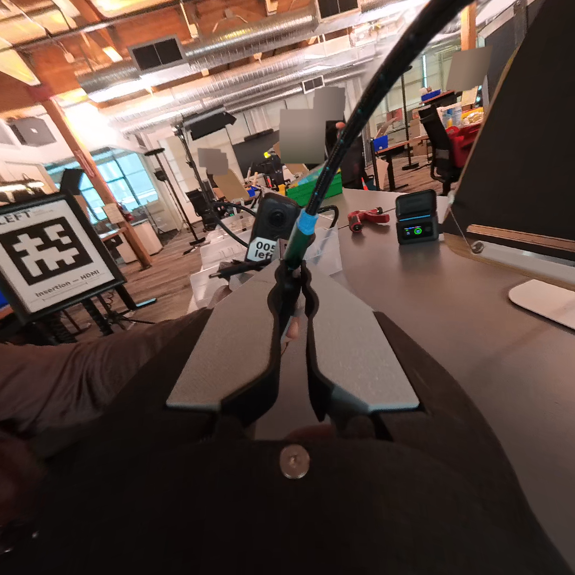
**Tell me the distance from the viewpoint to the surface at (359,343). In mm, please. Just the number.**
81

**How far does the surface at (444,312) lie from the point of view of this shot (mm)? Just the number.**
317

**How much more depth does the surface at (72,229) have than the surface at (22,452) (mm)? Just the number.**
402

**Depth to the surface at (56,79), please. In mm, please. Just the number.**
3902

**So how far away from us is the surface at (4,402) in this picture (mm)? Just the number.**
325

**How far into the scene is the surface at (46,490), counting from the camera (mm)? Just the number.**
339

